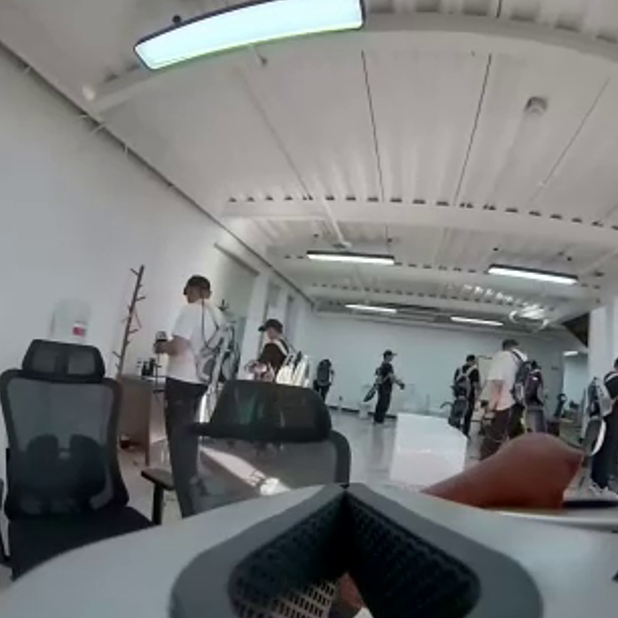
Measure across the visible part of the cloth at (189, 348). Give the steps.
Physical size ≈ 62.5 cm
Opposite edges: (179, 380), (206, 301)
Size in pixels = sqrt((206 - 179)^2 + (380 - 301)^2) = 83 px
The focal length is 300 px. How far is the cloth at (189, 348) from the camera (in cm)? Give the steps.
Depth = focal length * physical size / size in pixels = 300 * 62.5 / 83 = 225.9 cm
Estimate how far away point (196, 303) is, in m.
2.213
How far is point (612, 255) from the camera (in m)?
2.931
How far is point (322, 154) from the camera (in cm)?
245.3
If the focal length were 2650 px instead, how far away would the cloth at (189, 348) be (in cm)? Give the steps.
Depth = focal length * physical size / size in pixels = 2650 * 62.5 / 83 = 1995.5 cm
